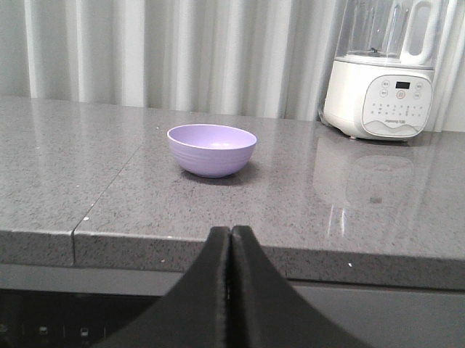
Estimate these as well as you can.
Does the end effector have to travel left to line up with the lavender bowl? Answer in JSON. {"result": true}
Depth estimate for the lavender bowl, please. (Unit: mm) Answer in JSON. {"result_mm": 475}
